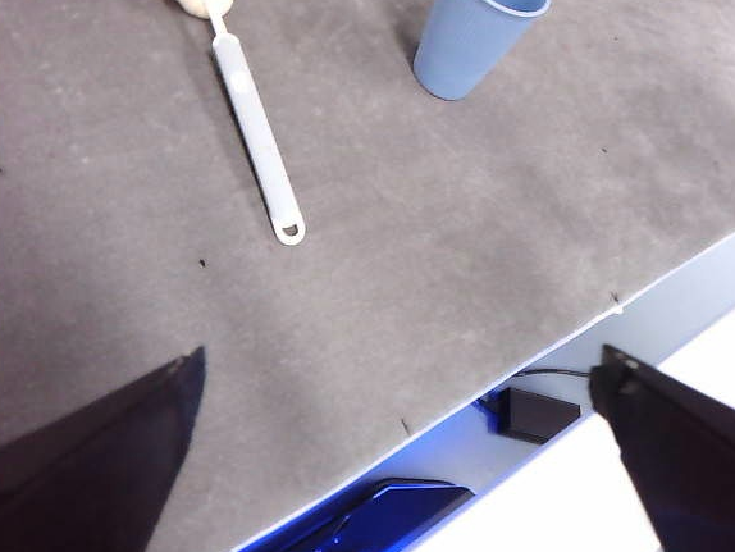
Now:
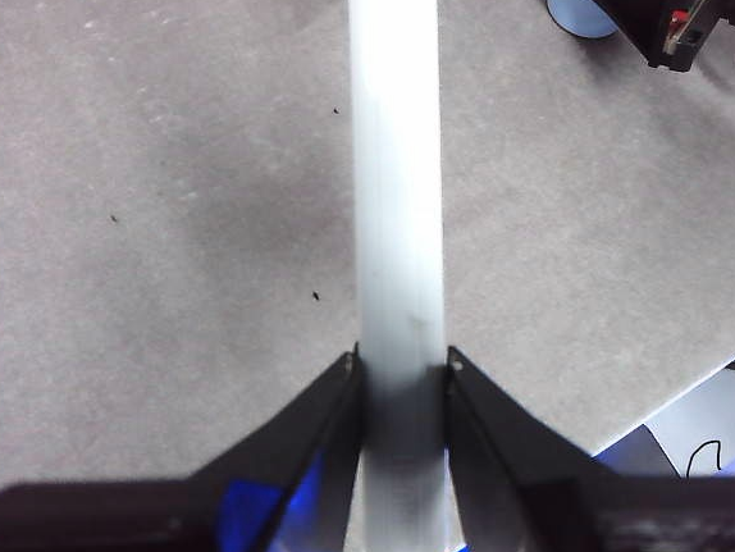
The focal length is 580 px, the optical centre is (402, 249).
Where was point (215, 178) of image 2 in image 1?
[111, 150]
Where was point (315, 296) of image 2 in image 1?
[202, 263]
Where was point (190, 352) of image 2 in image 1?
[67, 299]
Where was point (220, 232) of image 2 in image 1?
[111, 196]
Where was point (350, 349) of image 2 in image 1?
[233, 310]
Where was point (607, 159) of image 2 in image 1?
[457, 187]
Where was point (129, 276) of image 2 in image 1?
[9, 223]
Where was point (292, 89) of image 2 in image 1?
[193, 89]
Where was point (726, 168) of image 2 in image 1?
[544, 206]
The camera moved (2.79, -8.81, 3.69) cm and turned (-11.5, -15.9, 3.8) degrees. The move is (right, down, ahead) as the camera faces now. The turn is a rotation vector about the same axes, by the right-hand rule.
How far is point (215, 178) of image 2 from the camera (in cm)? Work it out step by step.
Same point in image 1: (111, 150)
Lens distortion: small
Without the rotation = (111, 150) rotated by (11.5, 15.9, -3.8) degrees = (274, 53)
Shift in y = 53 - 178 = -125 px
Pixels from centre = 53 - 249 = -196 px
Depth = (focal length * move down - pixels from centre * move ahead) / shift = (580 * (-8.81) - (-196) * 3.69) / (-125) = (-5109.8 - (-723.24)) / (-125) = -4386.56 / (-125) = 35.1 cm
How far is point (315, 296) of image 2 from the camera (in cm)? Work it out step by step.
Same point in image 1: (202, 263)
Lens distortion: small
Without the rotation = (202, 263) rotated by (11.5, 15.9, -3.8) degrees = (367, 155)
Shift in y = 155 - 296 = -141 px
Pixels from centre = 155 - 249 = -94 px
Depth = (focal length * move down - pixels from centre * move ahead) / shift = (580 * (-8.81) - (-94) * 3.69) / (-141) = (-5109.8 - (-346.86)) / (-141) = -4762.94 / (-141) = 33.8 cm
